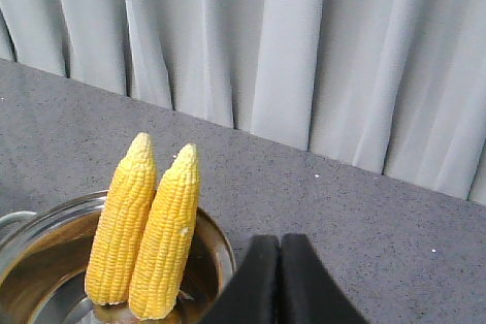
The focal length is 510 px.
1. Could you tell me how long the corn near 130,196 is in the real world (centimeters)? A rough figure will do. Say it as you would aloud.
eighteen centimetres
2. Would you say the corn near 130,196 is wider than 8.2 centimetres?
no
